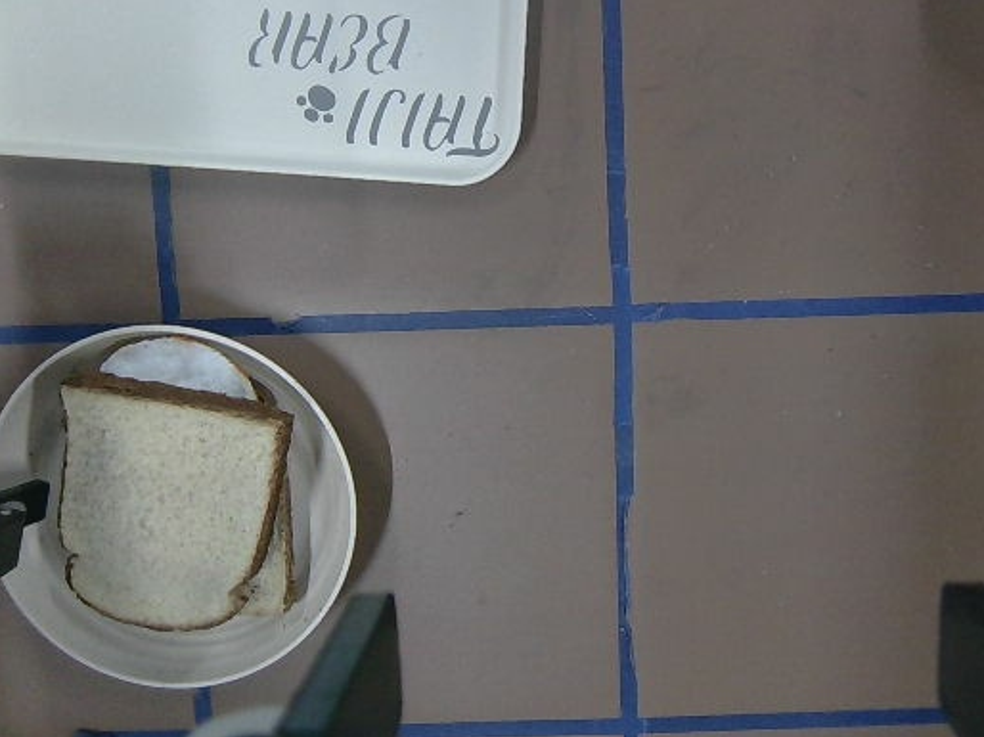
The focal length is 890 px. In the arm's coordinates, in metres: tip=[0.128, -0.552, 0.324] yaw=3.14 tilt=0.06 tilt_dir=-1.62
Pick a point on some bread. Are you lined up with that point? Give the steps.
Bread: pixel (175, 469)
Spot straight below the gripper: (620, 363)
Error right in the picture ~ -0.228 m
Error up in the picture ~ -0.042 m
Picture right, in the arm's axes = (cos(yaw), sin(yaw)) = (cos(3.14), sin(3.14)) = (-1.000, 0.002)
Picture up, in the arm's axes = (-sin(yaw), cos(yaw)) = (-0.002, -1.000)
Move = error right * picture right + error up * picture up = -0.228 * (-1.000, 0.002) + (-0.042) * (-0.002, -1.000) = (0.228, 0.042) m
Goal = tip + move = (0.128, -0.552) + (0.228, 0.042) = (0.356, -0.510) m
Length of the move = sqrt(0.228**2 + 0.042**2) = 0.232 m
Lined up (within 0.02 m)? 0.232 >= 0.02, so no
